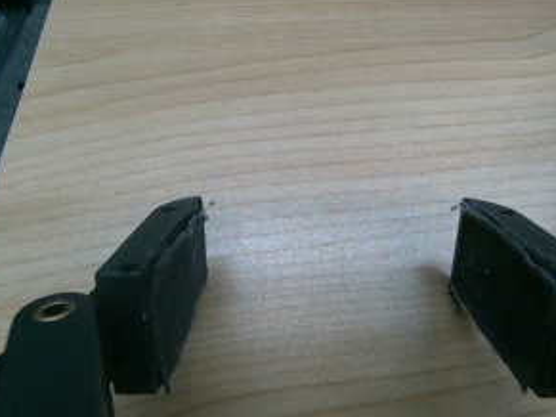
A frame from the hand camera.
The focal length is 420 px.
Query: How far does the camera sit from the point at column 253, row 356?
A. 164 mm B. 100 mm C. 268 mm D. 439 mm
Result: B
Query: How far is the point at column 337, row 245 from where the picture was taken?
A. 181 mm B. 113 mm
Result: B
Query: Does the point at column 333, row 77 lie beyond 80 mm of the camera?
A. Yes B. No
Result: A
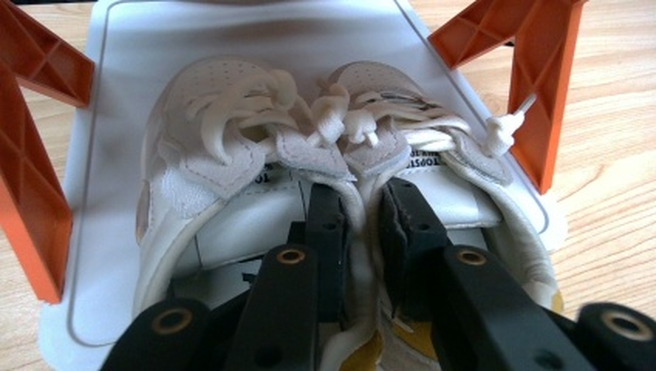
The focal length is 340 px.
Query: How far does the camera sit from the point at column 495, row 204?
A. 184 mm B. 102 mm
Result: B
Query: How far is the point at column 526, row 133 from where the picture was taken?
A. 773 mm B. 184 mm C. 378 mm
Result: B
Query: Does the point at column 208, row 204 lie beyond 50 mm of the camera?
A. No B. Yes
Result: B
